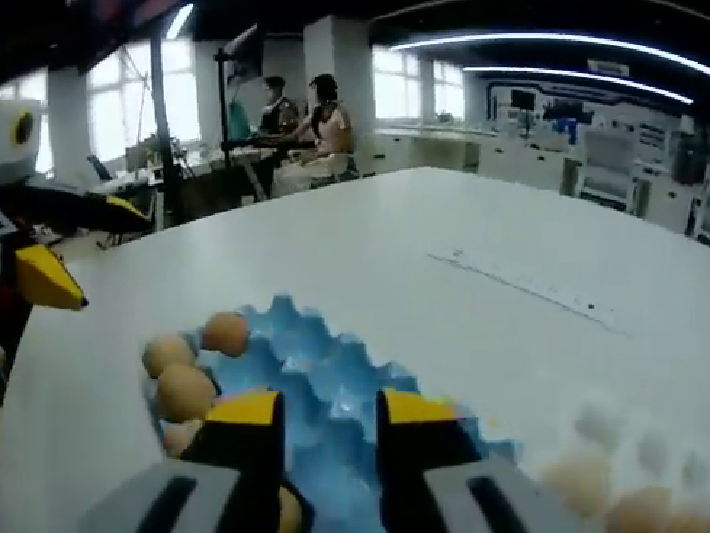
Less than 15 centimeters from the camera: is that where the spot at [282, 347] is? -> No.
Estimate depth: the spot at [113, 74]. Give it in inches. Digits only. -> 97.0
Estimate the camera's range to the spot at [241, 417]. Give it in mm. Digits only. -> 82
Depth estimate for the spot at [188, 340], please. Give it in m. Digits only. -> 0.210
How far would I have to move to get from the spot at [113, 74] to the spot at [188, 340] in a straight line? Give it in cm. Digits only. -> 457.9
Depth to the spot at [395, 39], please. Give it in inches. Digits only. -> 175.9
